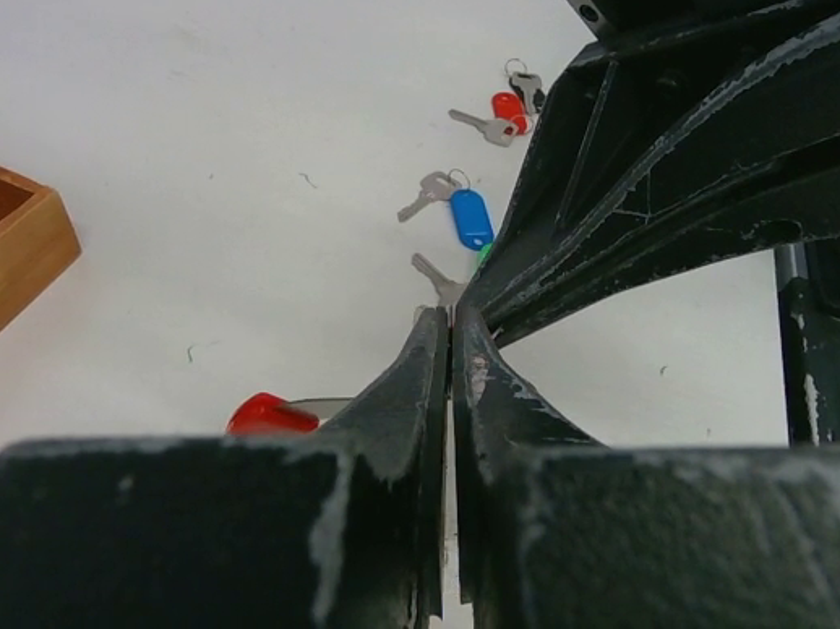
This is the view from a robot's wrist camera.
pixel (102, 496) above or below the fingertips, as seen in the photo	below
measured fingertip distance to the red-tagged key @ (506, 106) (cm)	35.2
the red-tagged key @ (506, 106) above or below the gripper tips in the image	above
